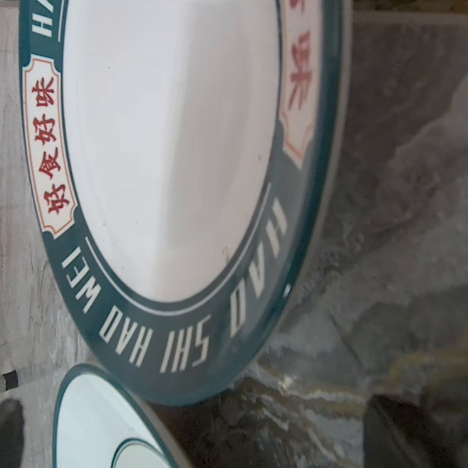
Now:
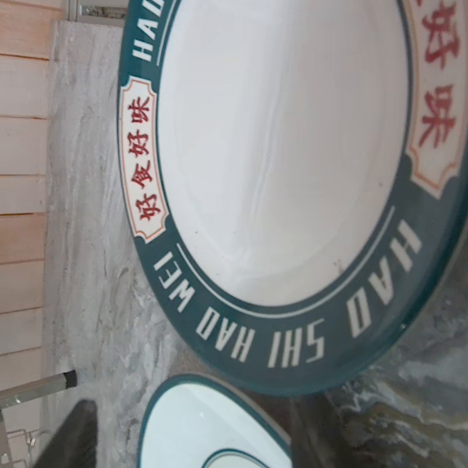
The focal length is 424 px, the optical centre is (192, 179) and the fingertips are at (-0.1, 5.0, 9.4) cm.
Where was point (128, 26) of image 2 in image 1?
out of view
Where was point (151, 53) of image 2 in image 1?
[51, 28]
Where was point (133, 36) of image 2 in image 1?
[30, 9]
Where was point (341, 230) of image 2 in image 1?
[228, 214]
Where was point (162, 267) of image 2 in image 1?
[70, 264]
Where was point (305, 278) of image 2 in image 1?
[198, 269]
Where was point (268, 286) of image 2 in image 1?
[166, 279]
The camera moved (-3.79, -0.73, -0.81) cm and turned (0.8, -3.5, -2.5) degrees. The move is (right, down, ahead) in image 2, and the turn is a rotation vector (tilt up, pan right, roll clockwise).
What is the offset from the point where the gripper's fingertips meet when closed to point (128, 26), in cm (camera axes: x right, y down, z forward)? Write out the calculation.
Match in image 1: out of view, so can't triangulate
Estimated depth ≈ 23.3 cm
Right of the camera ≈ -3.5 cm
Down from the camera ≈ -7.9 cm
Offset = (right, down, depth) - fingertips = (-3.5, -7.9, 23.3) - (-0.1, 5.0, 9.4) = (-3.4, -12.9, 13.9) cm
Would closing now pinch that exact spot? no
